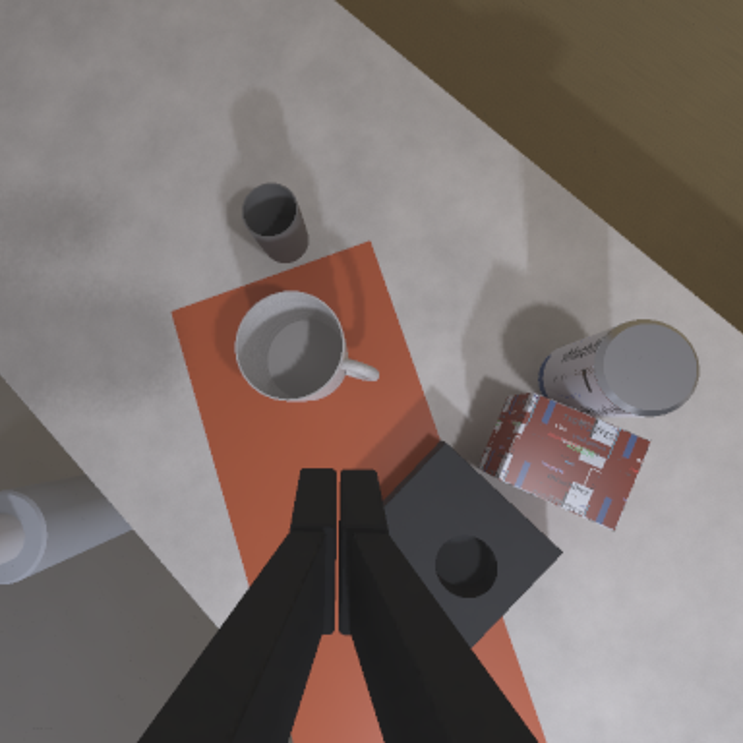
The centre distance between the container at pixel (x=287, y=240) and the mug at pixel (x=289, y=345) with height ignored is 125 mm.
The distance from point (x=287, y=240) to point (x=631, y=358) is 283 mm.
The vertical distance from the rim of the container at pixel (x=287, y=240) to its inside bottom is 67 mm.
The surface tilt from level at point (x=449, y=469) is 0°.
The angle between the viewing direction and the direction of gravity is 6°.
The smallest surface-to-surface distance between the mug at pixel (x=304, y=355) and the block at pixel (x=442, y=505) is 80 mm.
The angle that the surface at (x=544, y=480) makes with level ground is 0°.
